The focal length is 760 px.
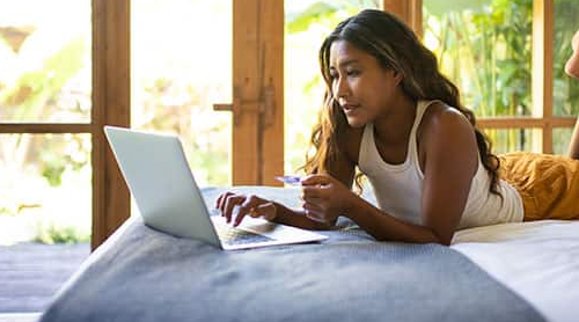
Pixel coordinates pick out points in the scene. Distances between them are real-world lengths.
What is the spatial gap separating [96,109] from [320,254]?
179 cm

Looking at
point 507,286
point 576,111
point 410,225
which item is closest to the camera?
point 507,286

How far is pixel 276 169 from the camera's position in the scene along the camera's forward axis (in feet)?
9.91

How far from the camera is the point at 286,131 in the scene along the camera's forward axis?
3182mm

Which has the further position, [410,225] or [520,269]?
[410,225]

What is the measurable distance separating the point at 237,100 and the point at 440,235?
1.61m

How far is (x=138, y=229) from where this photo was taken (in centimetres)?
152

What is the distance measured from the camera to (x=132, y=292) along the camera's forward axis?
1.01m

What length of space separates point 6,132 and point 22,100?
0.66 ft

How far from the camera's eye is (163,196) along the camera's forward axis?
4.67 ft

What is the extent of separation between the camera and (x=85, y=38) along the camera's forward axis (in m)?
2.99

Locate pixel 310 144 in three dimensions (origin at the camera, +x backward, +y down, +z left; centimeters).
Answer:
(-203, -4, -6)

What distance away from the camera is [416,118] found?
1.71 m

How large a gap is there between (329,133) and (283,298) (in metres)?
0.95

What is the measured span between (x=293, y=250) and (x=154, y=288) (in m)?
0.37

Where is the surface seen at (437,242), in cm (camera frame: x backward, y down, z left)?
(-150, 16, -29)

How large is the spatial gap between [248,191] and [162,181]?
76cm

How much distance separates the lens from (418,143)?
1.70m

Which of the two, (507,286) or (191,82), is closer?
(507,286)

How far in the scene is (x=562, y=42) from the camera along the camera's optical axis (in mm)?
3321

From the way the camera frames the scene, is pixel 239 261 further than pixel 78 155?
No

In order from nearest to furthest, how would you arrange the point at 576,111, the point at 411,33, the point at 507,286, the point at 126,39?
the point at 507,286, the point at 411,33, the point at 126,39, the point at 576,111

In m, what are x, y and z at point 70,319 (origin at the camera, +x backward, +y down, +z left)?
(-0.92, 0.19, 0.26)
